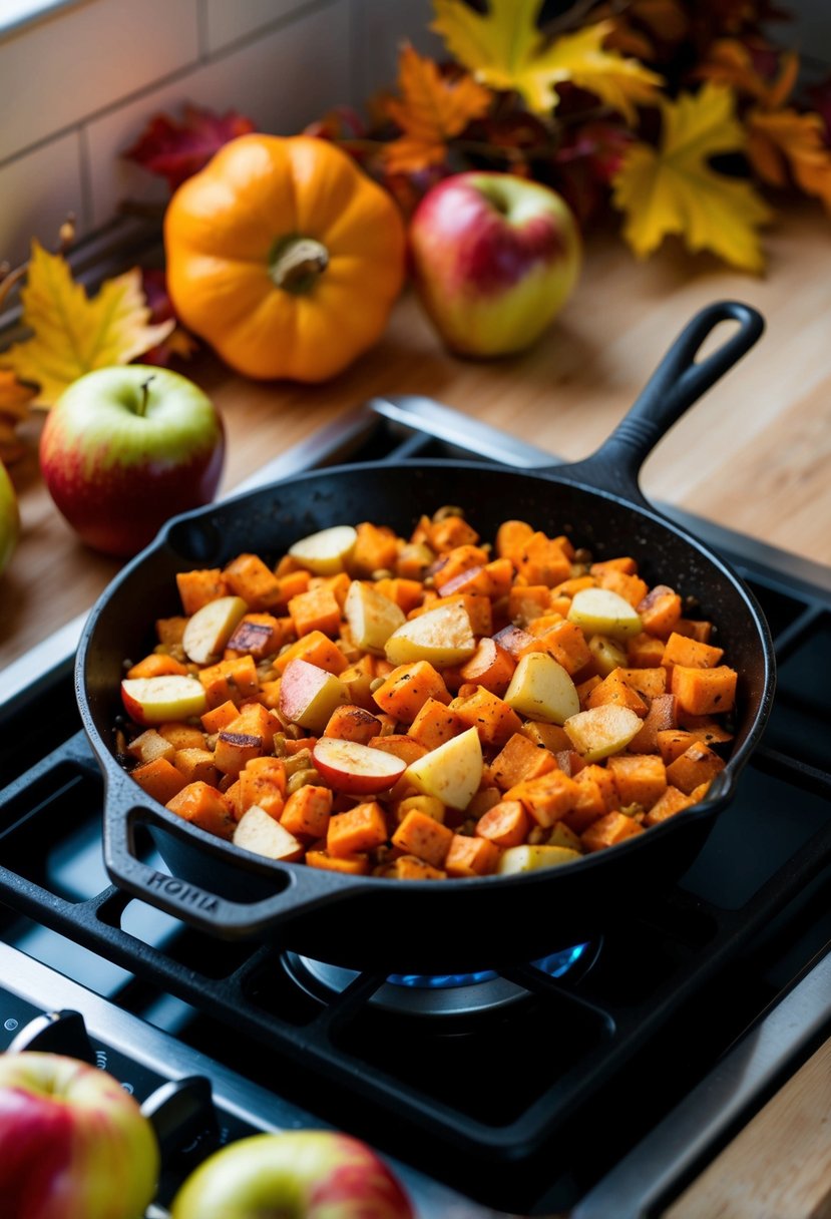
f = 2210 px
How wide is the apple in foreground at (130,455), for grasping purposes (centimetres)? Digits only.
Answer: 8.0
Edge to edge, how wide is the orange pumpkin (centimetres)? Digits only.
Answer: 12.5
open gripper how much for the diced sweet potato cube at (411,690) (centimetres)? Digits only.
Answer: 2.8
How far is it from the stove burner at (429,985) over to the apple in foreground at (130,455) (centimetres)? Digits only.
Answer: 30.3
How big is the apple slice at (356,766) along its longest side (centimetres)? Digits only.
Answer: 3.4
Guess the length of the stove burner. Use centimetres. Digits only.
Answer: 11.3
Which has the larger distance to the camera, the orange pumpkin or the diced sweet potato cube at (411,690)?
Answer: orange pumpkin
